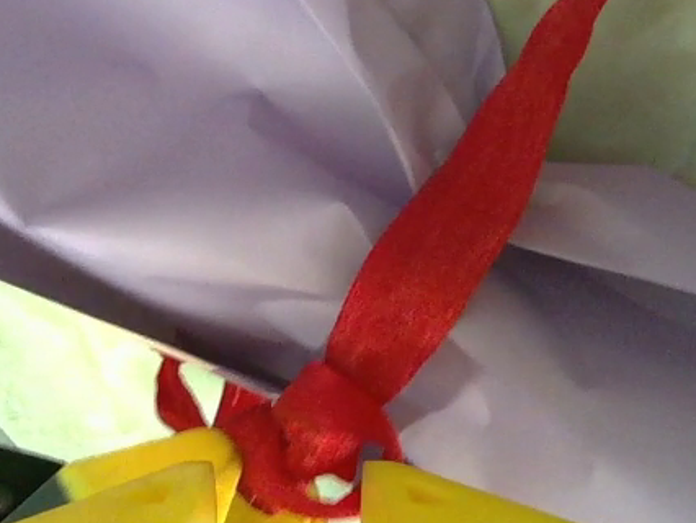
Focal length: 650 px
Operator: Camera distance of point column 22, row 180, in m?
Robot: 0.135
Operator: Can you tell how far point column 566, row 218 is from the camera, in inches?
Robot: 5.0
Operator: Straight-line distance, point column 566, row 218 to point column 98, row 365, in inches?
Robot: 12.8
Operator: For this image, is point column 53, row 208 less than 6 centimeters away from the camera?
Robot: no
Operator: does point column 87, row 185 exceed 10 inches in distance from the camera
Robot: no
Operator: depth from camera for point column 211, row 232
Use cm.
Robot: 13.0
